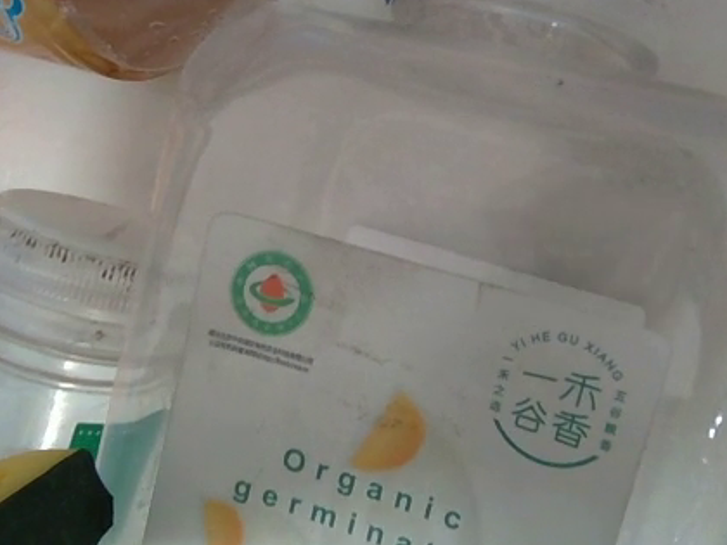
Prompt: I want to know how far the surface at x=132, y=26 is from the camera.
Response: around 11.2 centimetres

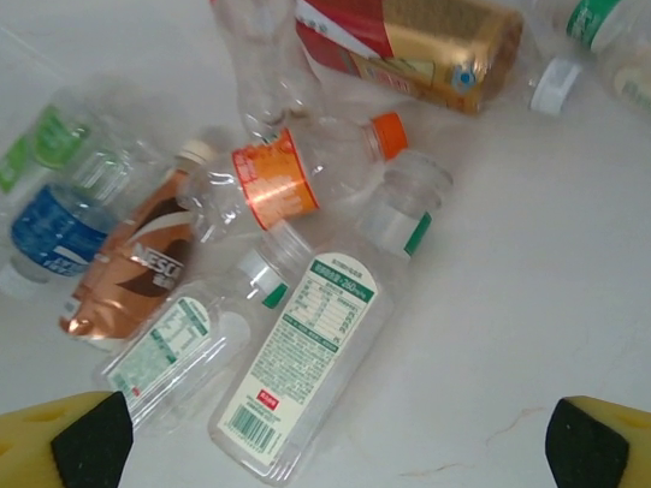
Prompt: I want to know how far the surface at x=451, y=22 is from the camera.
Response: around 27.5 centimetres

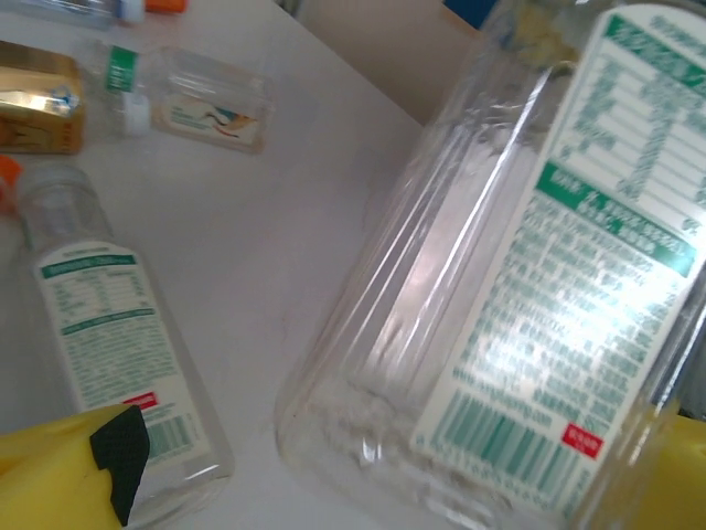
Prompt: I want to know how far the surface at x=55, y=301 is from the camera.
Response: around 18.5 centimetres

